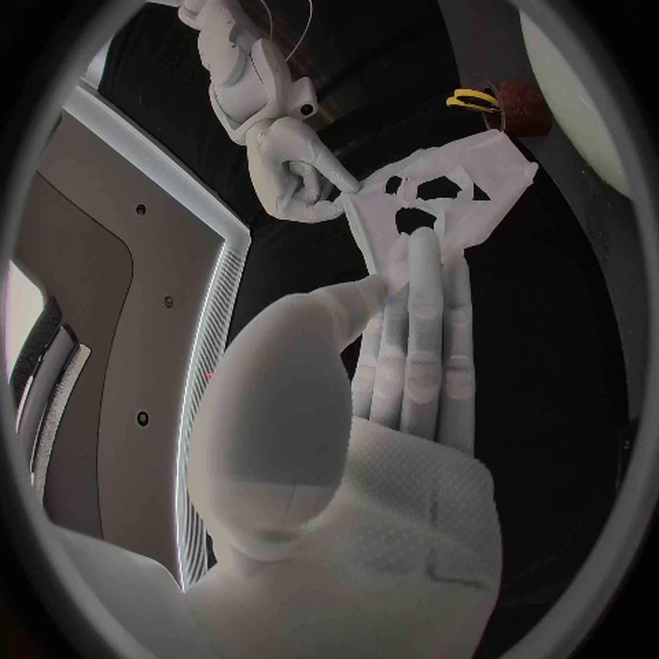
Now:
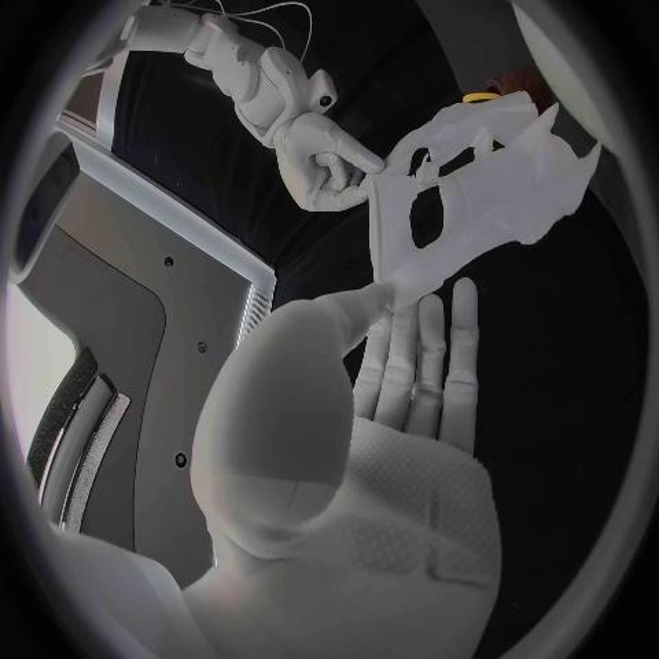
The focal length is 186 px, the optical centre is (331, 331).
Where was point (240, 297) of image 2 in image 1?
[212, 254]
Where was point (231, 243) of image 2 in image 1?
[207, 196]
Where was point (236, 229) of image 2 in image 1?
[215, 183]
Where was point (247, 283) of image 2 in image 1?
[220, 240]
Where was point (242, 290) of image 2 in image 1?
[214, 246]
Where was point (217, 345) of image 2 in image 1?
[184, 302]
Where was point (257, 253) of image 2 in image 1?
[233, 210]
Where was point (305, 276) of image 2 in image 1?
[279, 240]
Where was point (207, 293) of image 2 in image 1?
[178, 245]
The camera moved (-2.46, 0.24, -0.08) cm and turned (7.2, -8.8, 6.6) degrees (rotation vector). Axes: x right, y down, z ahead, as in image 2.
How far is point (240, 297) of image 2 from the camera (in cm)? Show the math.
In image 1: (212, 254)
Lens distortion: too large to triangulate
Depth ≈ 133.0 cm
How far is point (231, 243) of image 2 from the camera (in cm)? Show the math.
In image 1: (207, 196)
Lens distortion: too large to triangulate
Depth ≈ 129.3 cm
